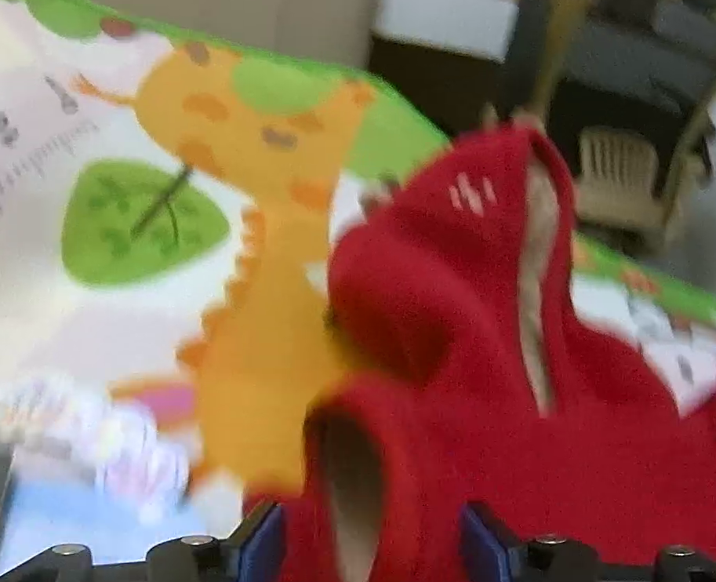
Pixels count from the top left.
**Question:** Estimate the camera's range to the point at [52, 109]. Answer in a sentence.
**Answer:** The point at [52, 109] lies at roughly 420 millimetres from the camera.

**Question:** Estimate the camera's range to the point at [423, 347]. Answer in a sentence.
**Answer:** The point at [423, 347] lies at roughly 274 millimetres from the camera.

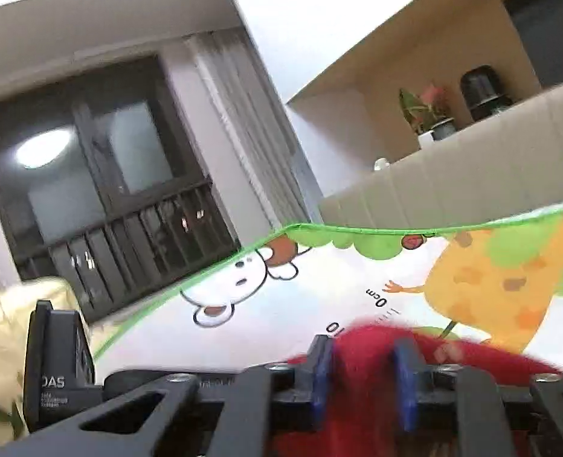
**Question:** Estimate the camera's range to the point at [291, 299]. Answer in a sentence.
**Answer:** The point at [291, 299] lies at roughly 734 millimetres from the camera.

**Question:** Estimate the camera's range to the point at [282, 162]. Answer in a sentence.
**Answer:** The point at [282, 162] lies at roughly 2843 millimetres from the camera.

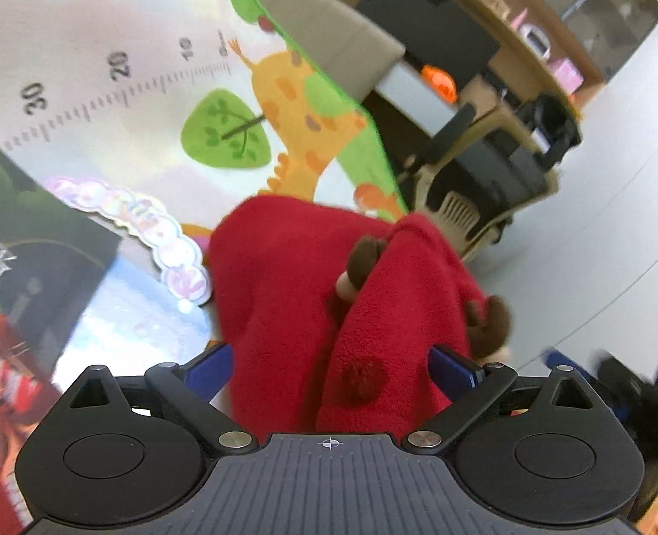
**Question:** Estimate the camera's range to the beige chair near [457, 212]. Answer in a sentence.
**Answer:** The beige chair near [457, 212] lies at roughly 1085 millimetres from the camera.

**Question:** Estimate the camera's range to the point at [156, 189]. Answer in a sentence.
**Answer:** The point at [156, 189] lies at roughly 261 millimetres from the camera.

